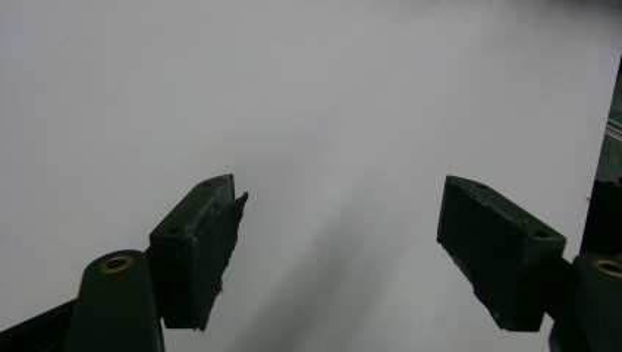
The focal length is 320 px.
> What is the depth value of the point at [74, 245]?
6.4 in
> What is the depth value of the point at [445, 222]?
3.9 in
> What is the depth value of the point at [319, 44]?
10.3 in
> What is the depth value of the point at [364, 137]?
8.5 in
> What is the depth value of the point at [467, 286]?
6.6 in
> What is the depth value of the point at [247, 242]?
6.7 in
